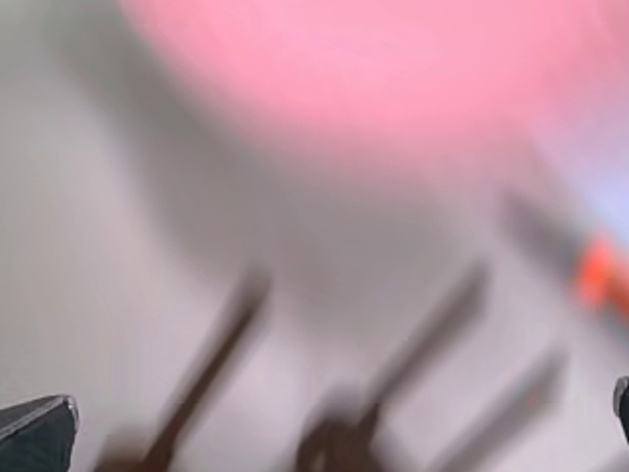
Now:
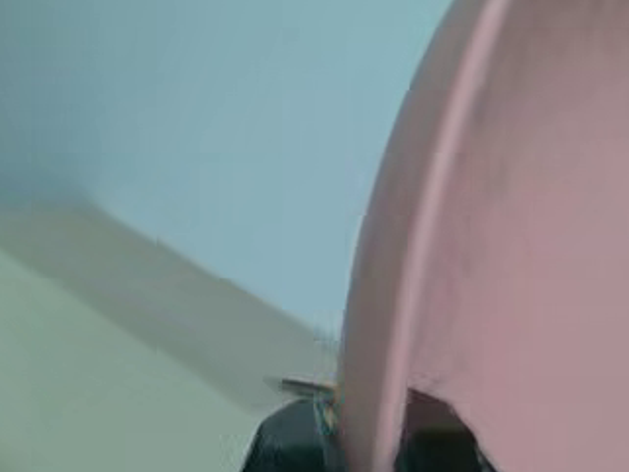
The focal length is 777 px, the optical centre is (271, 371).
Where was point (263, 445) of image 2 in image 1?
on the gripper
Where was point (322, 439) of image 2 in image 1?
on the gripper
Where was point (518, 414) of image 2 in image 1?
out of view
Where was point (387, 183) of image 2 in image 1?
moved
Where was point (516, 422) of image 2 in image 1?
out of view
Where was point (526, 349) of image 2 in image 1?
out of view
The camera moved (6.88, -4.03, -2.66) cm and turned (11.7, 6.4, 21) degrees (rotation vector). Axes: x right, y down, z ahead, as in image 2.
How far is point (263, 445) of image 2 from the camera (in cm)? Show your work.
In image 1: it moves with the camera, so can't triangulate
Estimated depth ≈ 7.6 cm
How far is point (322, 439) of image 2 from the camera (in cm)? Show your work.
In image 1: it moves with the camera, so can't triangulate
Estimated depth ≈ 7.6 cm
